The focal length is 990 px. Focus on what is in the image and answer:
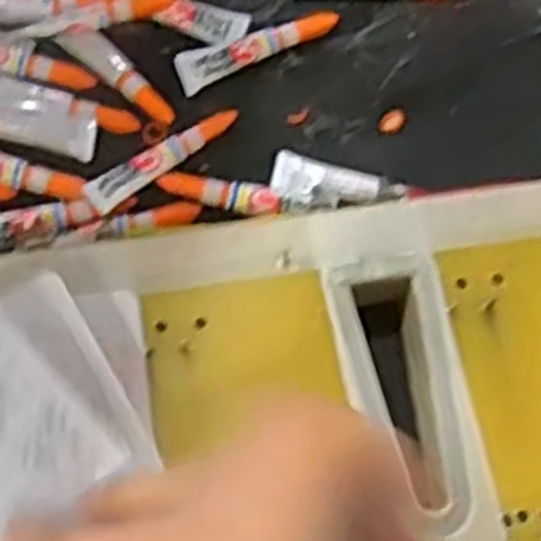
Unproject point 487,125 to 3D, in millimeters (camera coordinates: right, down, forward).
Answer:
(106, -71, 496)

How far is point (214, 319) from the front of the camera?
0.43 metres

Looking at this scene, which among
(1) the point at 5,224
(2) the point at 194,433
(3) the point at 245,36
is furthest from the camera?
(3) the point at 245,36

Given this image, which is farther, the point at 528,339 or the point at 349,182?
the point at 349,182

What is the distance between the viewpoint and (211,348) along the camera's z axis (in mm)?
421

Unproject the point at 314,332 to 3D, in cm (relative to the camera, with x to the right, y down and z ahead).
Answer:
(1.8, 2.6, 42.4)

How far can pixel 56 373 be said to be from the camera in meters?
0.38

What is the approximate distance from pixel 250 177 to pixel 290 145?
28mm

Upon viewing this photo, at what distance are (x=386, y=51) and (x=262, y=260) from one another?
15.1cm

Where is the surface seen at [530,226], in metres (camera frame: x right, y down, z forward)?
(0.113, -0.020, 0.448)

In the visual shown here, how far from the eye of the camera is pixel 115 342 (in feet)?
1.36

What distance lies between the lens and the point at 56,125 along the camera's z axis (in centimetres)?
48.1

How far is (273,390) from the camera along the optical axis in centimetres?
41.4

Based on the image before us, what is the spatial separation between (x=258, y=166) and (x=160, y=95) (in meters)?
0.06

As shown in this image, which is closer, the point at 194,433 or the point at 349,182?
the point at 194,433

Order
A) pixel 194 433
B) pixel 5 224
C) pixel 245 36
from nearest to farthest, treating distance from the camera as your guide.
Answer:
1. pixel 194 433
2. pixel 5 224
3. pixel 245 36

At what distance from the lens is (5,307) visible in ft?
1.25

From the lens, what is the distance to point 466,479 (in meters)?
0.41

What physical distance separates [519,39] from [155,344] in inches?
10.07

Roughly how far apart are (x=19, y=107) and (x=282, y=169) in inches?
5.30

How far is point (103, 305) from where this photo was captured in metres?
0.42

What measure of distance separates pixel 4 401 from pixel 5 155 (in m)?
0.15

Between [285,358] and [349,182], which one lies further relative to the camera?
[349,182]
